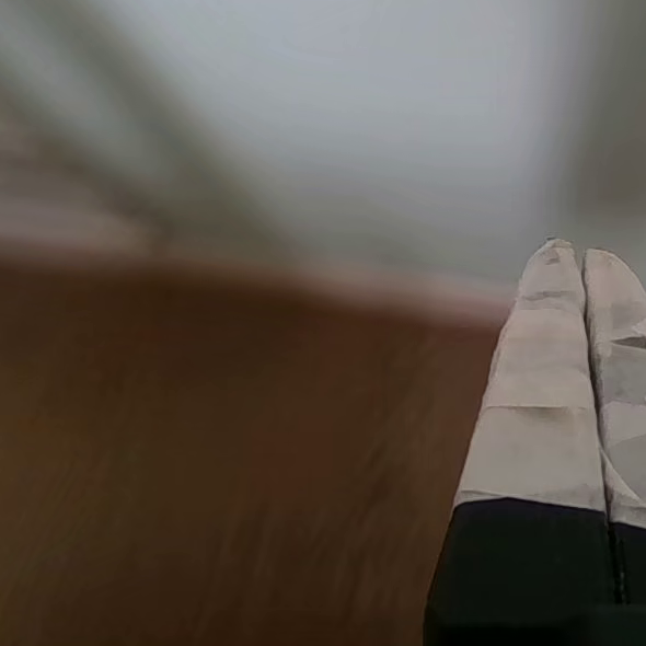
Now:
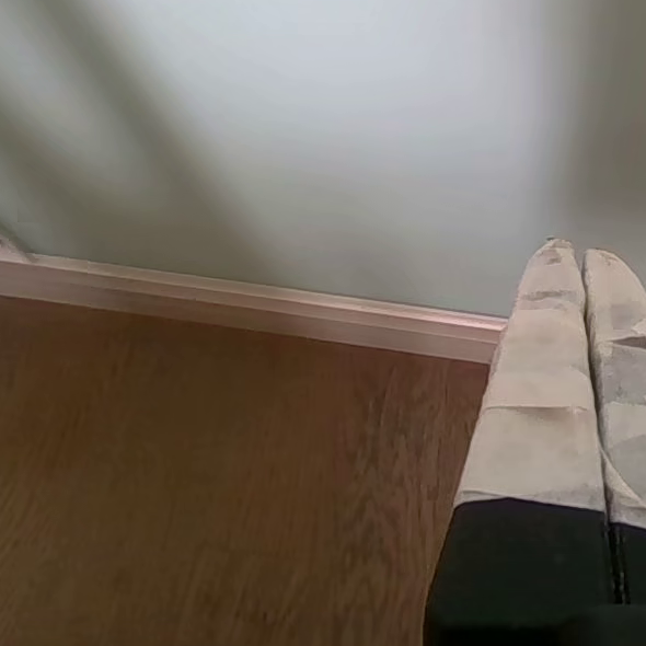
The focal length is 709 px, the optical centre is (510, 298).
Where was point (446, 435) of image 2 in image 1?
[451, 390]
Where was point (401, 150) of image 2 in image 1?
[414, 160]
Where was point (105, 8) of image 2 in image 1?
[143, 42]
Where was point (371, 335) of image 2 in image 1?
[382, 298]
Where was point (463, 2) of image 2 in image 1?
[475, 56]
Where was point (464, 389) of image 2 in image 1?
[468, 348]
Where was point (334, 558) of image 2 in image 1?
[353, 501]
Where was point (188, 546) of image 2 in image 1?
[223, 490]
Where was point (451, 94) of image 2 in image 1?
[462, 122]
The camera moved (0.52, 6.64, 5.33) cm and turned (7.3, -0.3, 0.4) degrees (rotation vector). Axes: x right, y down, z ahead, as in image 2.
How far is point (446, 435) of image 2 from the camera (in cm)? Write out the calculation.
Match in image 1: (451, 390)
Lens distortion: small
Corrected for the turn = (451, 390) rotated by (-7.3, 0.3, -0.4) degrees = (454, 484)
Parallax in y = 484 - 435 = 49 px
Pixels from centre = 484 - 298 = 186 px
Depth = (focal length * move down - pixels from centre * move ahead) / parallax = (709 * 6.64 - 186 * 5.33) / 49 = (4707.76 - 991.38) / 49 = 3716.38 / 49 = 75.8 cm
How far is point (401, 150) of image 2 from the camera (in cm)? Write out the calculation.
Match in image 1: (414, 160)
Lens distortion: small
Corrected for the turn = (414, 160) rotated by (-7.3, 0.3, -0.4) degrees = (419, 253)
Parallax in y = 253 - 150 = 103 px
Pixels from centre = 253 - 298 = -45 px
Depth = (focal length * move down - pixels from centre * move ahead) / parallax = (709 * 6.64 - (-45) * 5.33) / 103 = (4707.76 - (-239.85)) / 103 = 4947.61 / 103 = 48.0 cm
